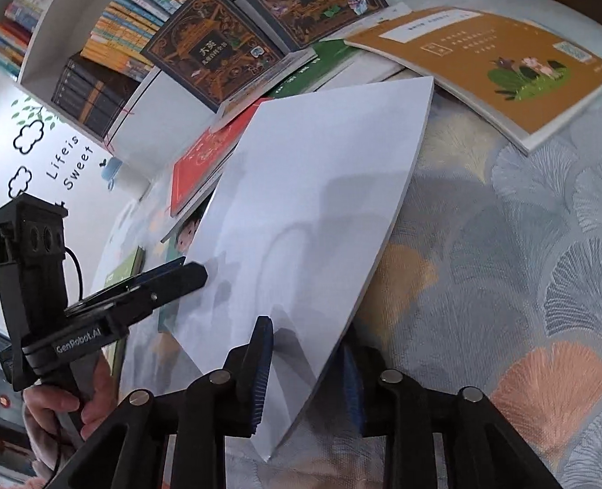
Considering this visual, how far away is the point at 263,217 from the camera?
0.590 feet

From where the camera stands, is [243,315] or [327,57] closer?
[243,315]

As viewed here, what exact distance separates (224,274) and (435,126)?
0.171 metres

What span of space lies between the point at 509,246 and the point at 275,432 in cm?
14.1

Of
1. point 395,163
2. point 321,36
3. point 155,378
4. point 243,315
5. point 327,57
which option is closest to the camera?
point 395,163

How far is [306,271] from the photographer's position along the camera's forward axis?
5.55 inches

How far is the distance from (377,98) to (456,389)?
0.170 meters

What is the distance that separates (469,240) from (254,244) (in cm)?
12.6

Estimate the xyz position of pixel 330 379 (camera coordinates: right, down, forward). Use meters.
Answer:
(0.014, 0.063, 0.115)

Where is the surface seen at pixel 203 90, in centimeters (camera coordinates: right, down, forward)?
(-20.1, -32.5, 47.3)

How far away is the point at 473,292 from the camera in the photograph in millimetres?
95

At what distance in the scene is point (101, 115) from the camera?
0.503m

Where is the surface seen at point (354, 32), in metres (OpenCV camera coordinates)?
(0.069, -0.279, 0.269)

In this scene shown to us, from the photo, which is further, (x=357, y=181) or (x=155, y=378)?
(x=155, y=378)

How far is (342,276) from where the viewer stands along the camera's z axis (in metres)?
0.125

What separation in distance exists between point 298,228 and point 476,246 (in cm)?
9.6

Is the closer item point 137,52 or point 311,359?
point 311,359

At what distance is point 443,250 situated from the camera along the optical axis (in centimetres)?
11.2

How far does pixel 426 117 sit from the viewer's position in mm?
128

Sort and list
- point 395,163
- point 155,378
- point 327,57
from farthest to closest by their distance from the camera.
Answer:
point 327,57, point 155,378, point 395,163

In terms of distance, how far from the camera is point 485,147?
0.382ft

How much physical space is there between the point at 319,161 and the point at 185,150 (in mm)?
469

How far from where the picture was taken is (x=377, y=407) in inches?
2.65
